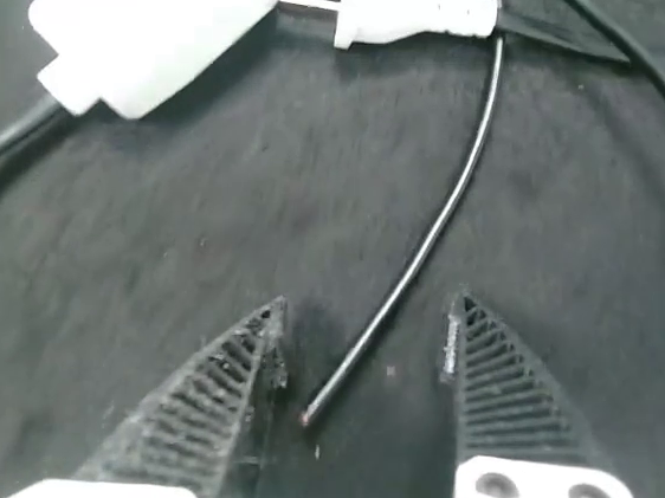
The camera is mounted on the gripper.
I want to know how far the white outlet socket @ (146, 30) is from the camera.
4.6 inches
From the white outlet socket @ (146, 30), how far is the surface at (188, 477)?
3.6 inches
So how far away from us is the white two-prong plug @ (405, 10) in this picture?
5.2 inches
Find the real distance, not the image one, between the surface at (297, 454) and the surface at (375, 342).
1.2 inches
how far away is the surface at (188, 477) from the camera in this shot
3.2 inches
